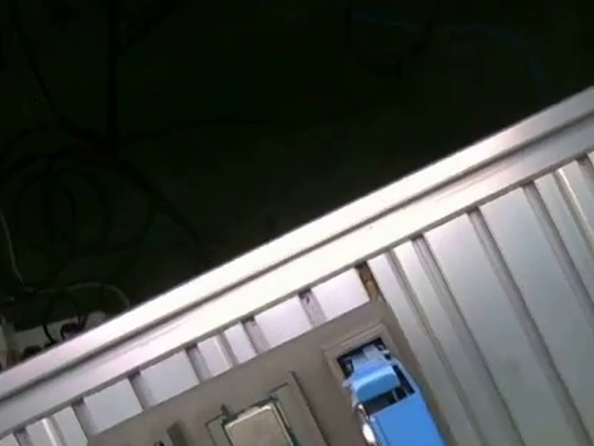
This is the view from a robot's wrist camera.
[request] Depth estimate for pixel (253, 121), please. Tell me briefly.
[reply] 4.0 ft or so.
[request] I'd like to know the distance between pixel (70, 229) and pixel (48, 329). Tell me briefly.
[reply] I'd say 0.7 ft.
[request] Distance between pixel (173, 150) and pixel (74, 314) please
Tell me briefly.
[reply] About 1.3 ft.
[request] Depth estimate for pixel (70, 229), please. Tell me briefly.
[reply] Approximately 4.1 ft.
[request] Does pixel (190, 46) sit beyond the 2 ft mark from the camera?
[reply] Yep.
